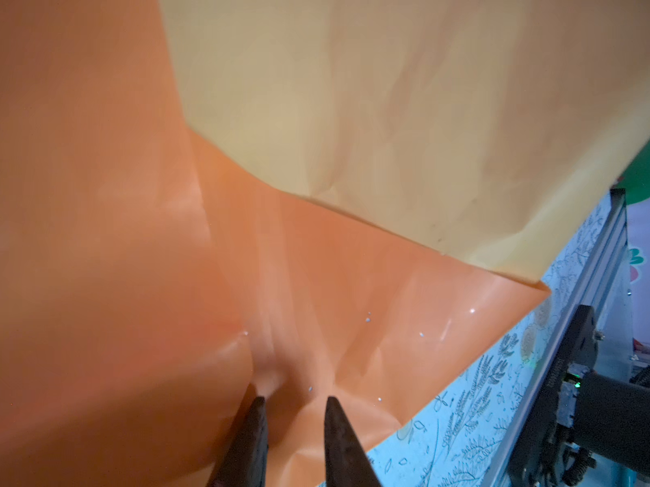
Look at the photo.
the spot at <465, 442> depth from viewpoint = 7.4 inches
the spot at <188, 137> depth from viewpoint = 2.4 inches
the spot at <599, 234> depth from viewpoint = 14.9 inches
